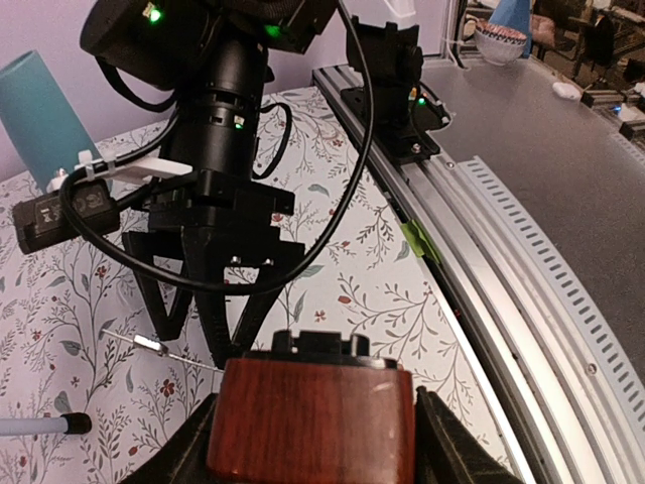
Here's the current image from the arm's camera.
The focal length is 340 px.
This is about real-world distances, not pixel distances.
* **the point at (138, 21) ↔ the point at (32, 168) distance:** 32 centimeters
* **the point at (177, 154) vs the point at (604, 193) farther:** the point at (604, 193)
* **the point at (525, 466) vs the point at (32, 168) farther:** the point at (32, 168)
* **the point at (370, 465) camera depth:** 5 centimeters
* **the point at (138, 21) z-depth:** 12 centimeters
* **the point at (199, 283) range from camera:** 14 centimeters
